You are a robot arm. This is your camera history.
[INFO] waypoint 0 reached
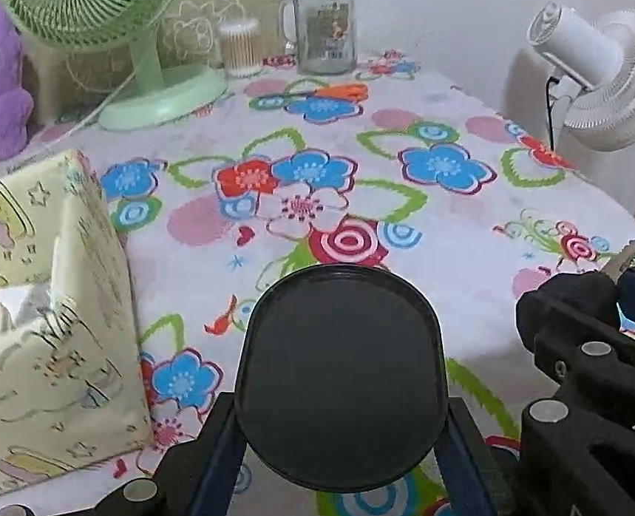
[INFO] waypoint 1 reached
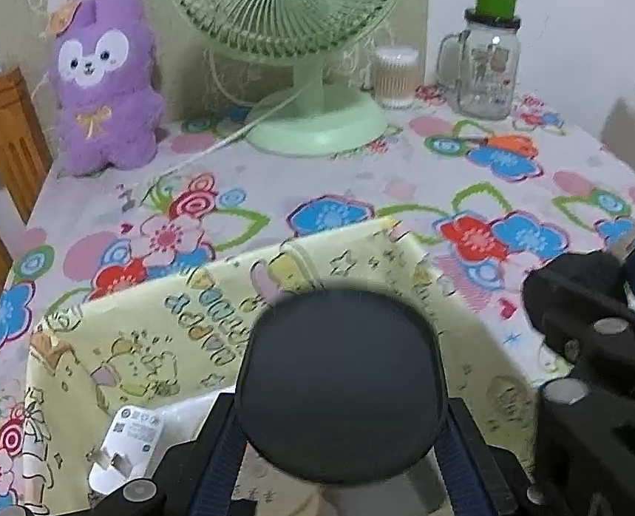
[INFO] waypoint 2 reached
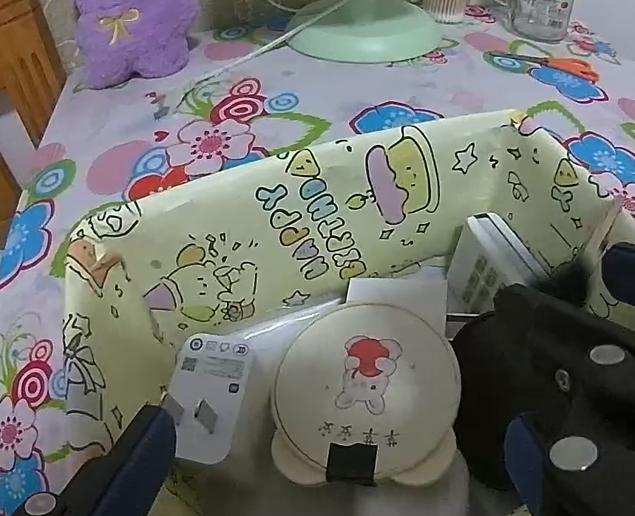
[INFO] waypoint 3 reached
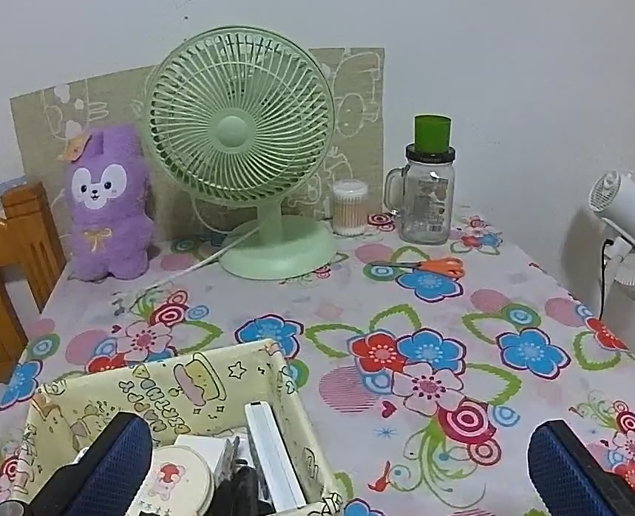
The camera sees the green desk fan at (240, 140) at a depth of 47.3 cm.
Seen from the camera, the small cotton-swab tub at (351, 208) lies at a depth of 69.8 cm.
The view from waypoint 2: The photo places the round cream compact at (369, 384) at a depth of 16.8 cm.
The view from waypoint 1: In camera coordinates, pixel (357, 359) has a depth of 12.1 cm.
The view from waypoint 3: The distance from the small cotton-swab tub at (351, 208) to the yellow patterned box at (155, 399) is 45.3 cm.
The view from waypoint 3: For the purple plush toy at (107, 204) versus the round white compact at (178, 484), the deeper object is the purple plush toy.
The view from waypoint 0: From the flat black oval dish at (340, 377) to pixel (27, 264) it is 24.9 cm.
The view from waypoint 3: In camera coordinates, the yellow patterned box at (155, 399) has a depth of 32.3 cm.
